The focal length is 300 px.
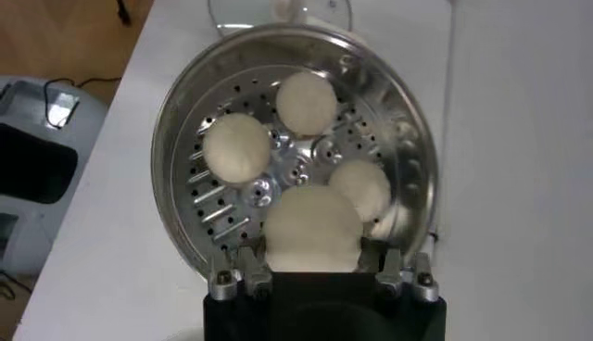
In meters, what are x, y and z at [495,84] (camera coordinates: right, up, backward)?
(0.427, 0.190, -0.657)

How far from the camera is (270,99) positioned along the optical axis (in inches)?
14.77

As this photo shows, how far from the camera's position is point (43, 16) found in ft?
3.884

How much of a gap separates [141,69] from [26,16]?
3.690ft

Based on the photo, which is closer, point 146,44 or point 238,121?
point 238,121

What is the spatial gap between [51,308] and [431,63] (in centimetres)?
78.3

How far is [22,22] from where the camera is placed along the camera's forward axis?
1.163m

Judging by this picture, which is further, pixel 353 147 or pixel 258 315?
pixel 353 147

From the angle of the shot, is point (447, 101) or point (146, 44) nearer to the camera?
point (146, 44)

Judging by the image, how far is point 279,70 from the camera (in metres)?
0.377

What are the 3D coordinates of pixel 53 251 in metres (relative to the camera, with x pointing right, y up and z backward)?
(-0.343, -0.111, -0.418)

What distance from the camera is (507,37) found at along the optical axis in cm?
69.3

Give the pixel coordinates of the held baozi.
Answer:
(311,229)

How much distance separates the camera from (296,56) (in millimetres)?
365

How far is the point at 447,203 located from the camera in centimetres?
57.3

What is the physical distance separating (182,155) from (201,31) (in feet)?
1.048

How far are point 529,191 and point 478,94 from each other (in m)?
0.228

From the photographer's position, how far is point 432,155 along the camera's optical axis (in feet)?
1.089
